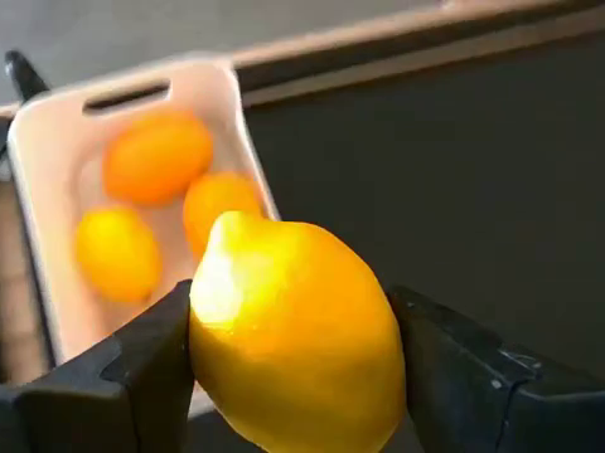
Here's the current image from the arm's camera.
Q: Say someone nudges the lemon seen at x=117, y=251 straight toward the middle of the picture. Would it slide right or left? Format: JSON
A: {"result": "right"}
Q: If you counted objects on each side of the photo's vertical midline, which side's count, left or right, would include the lemon? Format: JSON
A: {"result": "left"}
Q: If the image were mistakenly rotated 180 degrees, which side of centre would the orange fruit seen at x=159, y=152 land on, left or right? Format: JSON
A: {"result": "right"}
